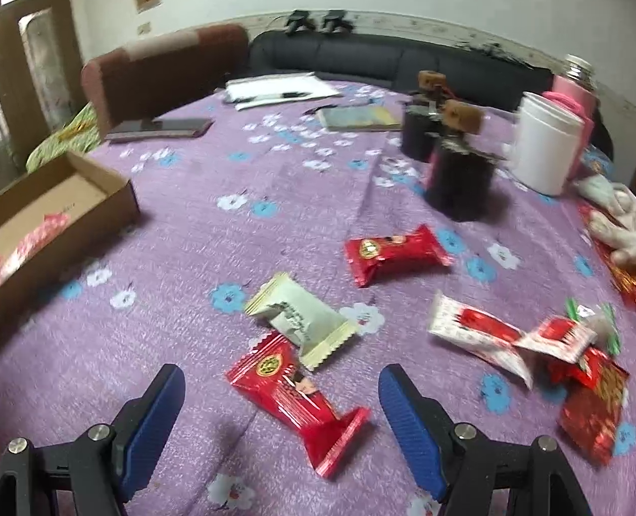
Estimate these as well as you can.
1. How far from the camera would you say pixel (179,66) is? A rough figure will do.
Roughly 1.20 m from the viewpoint.
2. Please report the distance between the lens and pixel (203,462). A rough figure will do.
Pixel (203,462) sits about 0.11 m away.
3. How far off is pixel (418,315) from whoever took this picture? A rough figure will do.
It's roughly 0.18 m from the lens.
